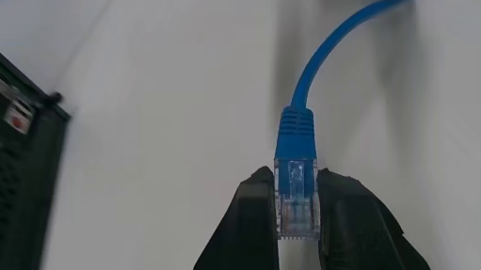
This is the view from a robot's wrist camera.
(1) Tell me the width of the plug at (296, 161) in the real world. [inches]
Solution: 0.4 inches
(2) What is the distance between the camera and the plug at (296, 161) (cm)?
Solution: 9.4 centimetres
